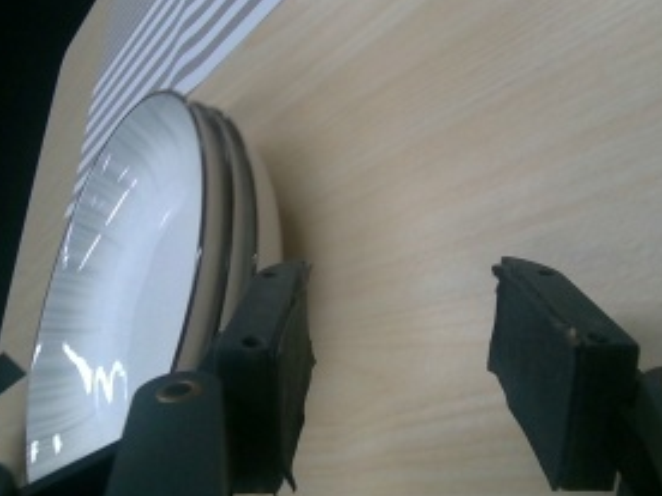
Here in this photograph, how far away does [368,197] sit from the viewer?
0.184 m

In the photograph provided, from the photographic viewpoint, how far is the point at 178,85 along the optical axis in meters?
0.363

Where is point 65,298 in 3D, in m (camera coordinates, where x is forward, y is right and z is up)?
(0.293, -0.145, -0.028)

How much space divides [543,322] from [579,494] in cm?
5.8

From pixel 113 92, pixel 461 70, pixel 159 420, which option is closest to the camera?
pixel 159 420

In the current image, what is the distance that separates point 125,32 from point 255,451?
53.6cm

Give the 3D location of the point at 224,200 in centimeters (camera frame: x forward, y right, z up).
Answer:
(16.6, -3.3, 1.5)

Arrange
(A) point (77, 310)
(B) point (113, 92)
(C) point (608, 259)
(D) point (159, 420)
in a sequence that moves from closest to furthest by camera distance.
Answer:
(D) point (159, 420) < (C) point (608, 259) < (A) point (77, 310) < (B) point (113, 92)

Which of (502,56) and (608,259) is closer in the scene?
(608,259)

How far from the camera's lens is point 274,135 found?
0.245m

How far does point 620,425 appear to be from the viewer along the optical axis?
65 millimetres

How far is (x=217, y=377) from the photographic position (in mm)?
70

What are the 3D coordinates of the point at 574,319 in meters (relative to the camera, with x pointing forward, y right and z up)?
(0.071, 0.034, -0.010)

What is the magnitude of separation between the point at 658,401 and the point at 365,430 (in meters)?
0.109

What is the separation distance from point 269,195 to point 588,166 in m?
0.102

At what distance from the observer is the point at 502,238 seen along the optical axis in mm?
139

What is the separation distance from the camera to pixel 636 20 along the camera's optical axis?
0.407 feet

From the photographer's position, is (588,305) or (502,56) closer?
(588,305)

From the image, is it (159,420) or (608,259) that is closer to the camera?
(159,420)

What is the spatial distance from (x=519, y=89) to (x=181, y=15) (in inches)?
12.74

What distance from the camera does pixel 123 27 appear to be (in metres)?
0.525

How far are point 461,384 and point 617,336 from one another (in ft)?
0.248

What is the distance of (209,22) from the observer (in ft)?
1.132
